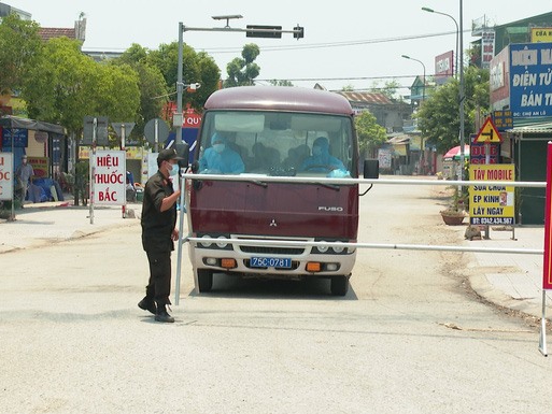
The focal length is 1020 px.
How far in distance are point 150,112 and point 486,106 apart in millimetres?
20479

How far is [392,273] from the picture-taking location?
16.9 meters

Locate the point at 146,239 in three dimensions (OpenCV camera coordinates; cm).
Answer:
(-133, 33, 1049)

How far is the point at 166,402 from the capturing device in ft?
21.9

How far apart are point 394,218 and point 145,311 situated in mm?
23148

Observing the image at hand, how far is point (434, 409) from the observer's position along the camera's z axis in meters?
6.67

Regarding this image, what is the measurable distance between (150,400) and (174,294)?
600 cm

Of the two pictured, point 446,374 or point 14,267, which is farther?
point 14,267

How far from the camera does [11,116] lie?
3341 centimetres

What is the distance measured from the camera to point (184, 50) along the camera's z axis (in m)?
78.3

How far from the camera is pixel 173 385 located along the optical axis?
7194 mm

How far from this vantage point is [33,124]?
34187 mm

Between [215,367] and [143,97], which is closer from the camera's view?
[215,367]

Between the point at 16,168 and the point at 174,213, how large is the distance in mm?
26267

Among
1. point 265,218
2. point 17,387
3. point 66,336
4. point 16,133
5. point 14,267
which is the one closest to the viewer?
point 17,387

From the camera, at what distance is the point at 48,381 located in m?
7.29

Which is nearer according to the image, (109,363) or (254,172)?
(109,363)

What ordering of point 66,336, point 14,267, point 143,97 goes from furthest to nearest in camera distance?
point 143,97 → point 14,267 → point 66,336

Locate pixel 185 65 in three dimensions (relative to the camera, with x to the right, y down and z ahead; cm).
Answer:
(-698, -1096, 7859)

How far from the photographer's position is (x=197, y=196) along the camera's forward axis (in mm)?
12730

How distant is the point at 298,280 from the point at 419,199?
38675mm

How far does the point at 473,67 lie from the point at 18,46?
46.4 metres

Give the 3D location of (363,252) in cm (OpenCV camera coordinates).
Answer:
(180, 93, 2104)
